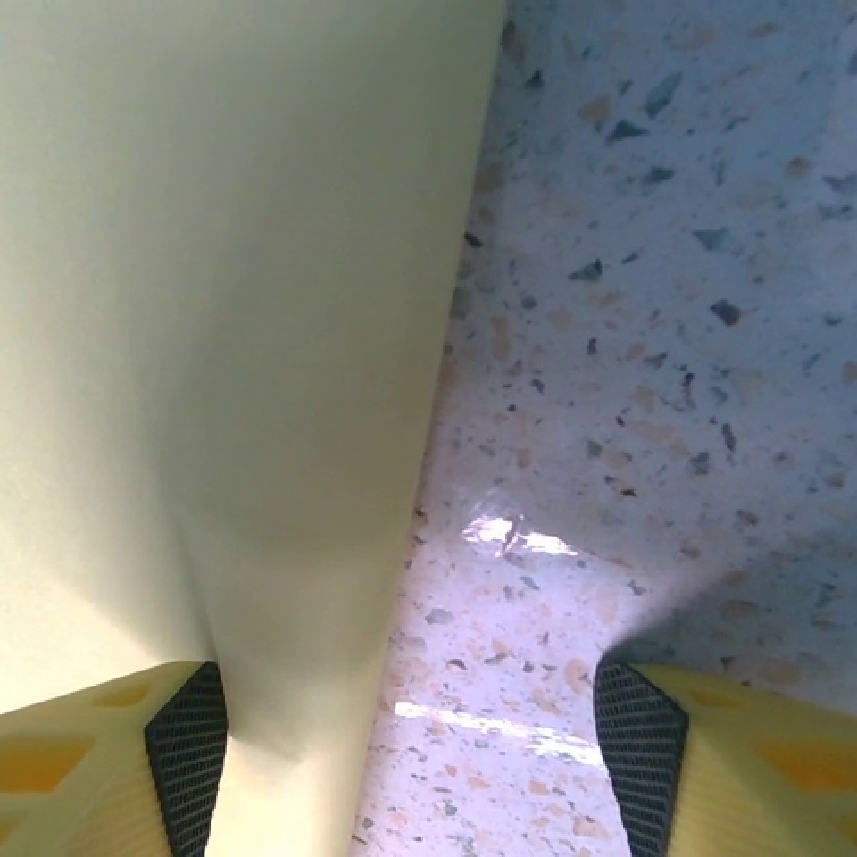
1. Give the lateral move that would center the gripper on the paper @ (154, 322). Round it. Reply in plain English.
Estimate: 3 cm left.
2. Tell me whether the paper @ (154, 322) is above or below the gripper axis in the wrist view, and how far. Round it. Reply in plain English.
Go 5 cm up.
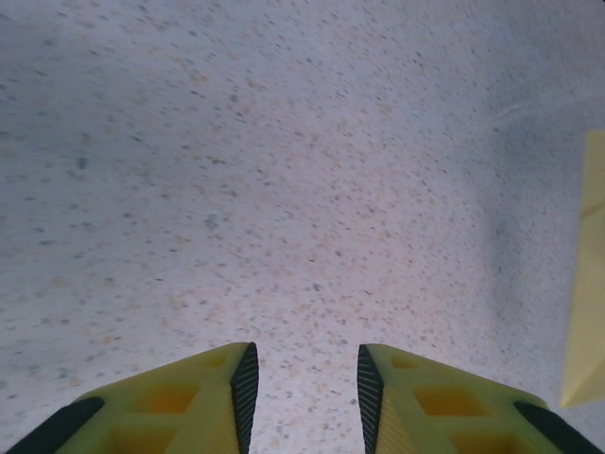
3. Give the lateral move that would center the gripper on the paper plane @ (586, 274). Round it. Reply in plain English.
Estimate: 18 cm right.
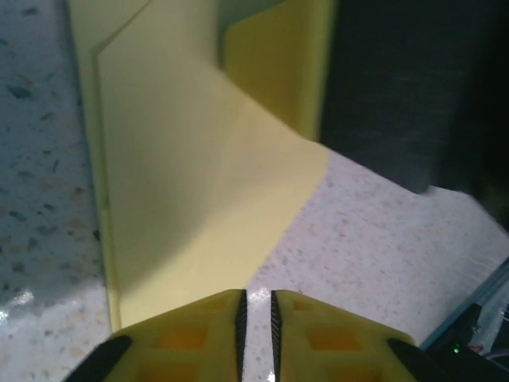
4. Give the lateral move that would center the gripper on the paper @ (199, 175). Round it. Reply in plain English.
Estimate: 2 cm left.
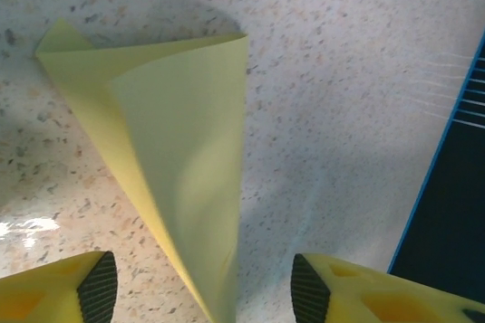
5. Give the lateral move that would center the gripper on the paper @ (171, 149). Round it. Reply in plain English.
Estimate: 1 cm left.
